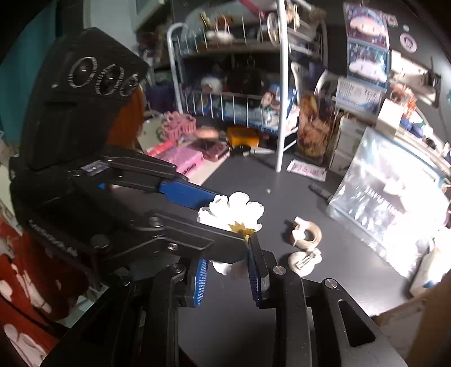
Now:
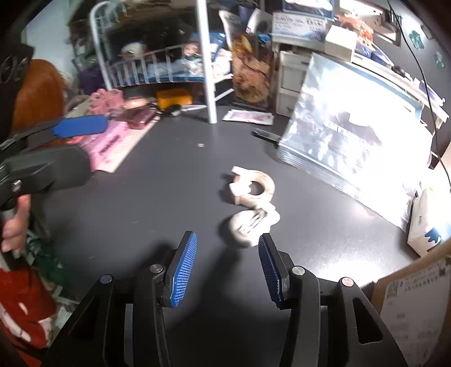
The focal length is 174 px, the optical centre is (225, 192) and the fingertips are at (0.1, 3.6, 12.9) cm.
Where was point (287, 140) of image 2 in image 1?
[335, 200]
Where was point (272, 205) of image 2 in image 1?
[318, 249]
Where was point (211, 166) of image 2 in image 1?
[276, 211]
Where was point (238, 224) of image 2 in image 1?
[295, 261]
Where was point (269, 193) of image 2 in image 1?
[317, 241]
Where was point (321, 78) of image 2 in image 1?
[369, 150]
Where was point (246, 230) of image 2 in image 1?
[300, 265]
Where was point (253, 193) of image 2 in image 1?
[307, 239]
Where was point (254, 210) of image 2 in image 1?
[305, 252]
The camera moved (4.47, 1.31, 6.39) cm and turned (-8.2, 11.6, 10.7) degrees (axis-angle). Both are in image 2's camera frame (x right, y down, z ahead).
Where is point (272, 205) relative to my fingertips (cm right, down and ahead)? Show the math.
Same point in image 1: (318, 249)
Lens distortion: too large to triangulate
Estimated depth ≈ 16.0 cm
Right of the camera = (x - centre x) × depth / focal length = (272 - 225) × 16.0 / 174 = 4.3 cm
Down from the camera = (y - centre y) × depth / focal length = (205 - 192) × 16.0 / 174 = 1.2 cm
Offset = (right, down, depth) - fingertips = (4.3, 1.2, 16.0) - (0.1, 3.6, 12.9) = (4.2, -2.4, 3.1) cm
If I closed now, would that point be between the fingertips? no
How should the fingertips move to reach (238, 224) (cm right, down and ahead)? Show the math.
Same point in image 1: (295, 261)
Lens distortion: too large to triangulate
Estimated depth ≈ 14.5 cm
Right of the camera = (x - centre x) × depth / focal length = (238 - 225) × 14.5 / 174 = 1.1 cm
Down from the camera = (y - centre y) × depth / focal length = (224 - 192) × 14.5 / 174 = 2.7 cm
Offset = (right, down, depth) - fingertips = (1.1, 2.7, 14.5) - (0.1, 3.6, 12.9) = (1.0, -0.9, 1.6) cm
If I closed now, would that point be between the fingertips? no
